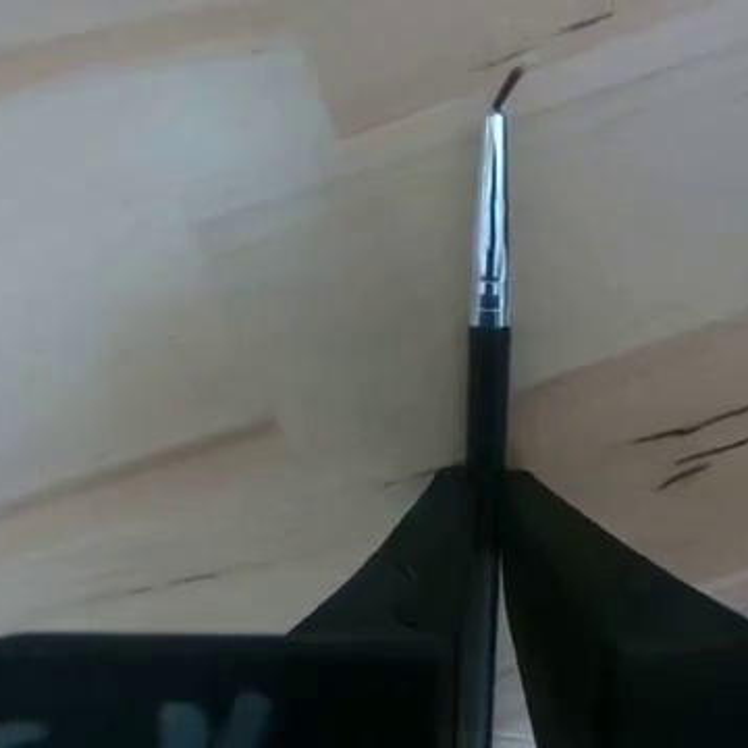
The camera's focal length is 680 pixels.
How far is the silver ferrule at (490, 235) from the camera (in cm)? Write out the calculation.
True size ≈ 2.6 cm
Edges: (490, 115), (490, 327)
Size in pixels = 327 − 115 = 212 px
Depth = focal length × true size / size in pixels = 680 × 2.6 / 212 = 8.3 cm
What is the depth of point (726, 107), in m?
0.084
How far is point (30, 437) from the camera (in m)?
0.092
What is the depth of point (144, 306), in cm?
8.8
